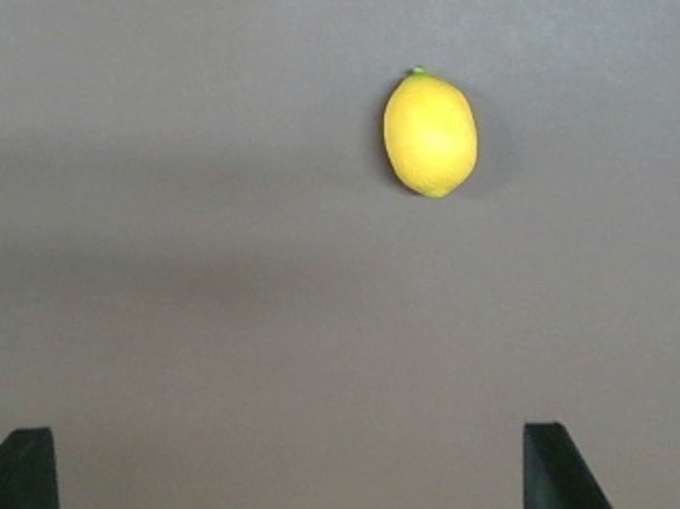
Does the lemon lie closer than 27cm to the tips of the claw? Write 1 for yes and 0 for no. 0
